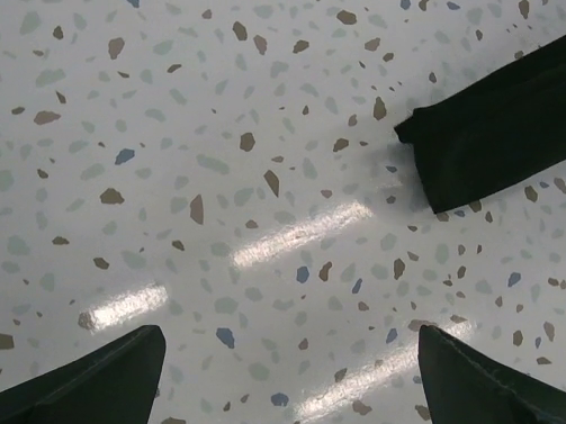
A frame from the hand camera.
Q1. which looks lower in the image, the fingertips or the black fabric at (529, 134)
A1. the fingertips

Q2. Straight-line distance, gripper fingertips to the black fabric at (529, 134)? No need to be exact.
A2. 35cm

